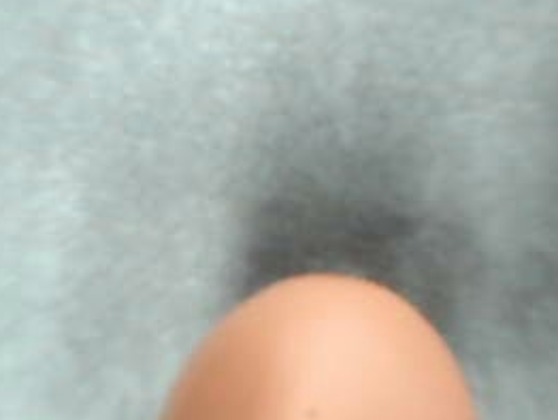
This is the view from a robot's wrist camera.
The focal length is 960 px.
Depth reading at point x=41, y=391? Use a full sentence.
The distance from the camera to point x=41, y=391 is 156 mm.
Tell me whether point x=22, y=365 is closer to the camera than point x=392, y=399.
No.
Is point x=252, y=352 nearer than 80 mm to the camera or not?
No.
In this picture, how far from the camera is point x=199, y=150? Use a full sentence.
The range from the camera to point x=199, y=150 is 153 mm.
What depth does the camera see point x=171, y=126 at? Use a full sentence.
From the lens, point x=171, y=126 is about 153 mm away.
Depth to point x=197, y=227, please. Use a full sentence.
Point x=197, y=227 sits 153 mm from the camera.
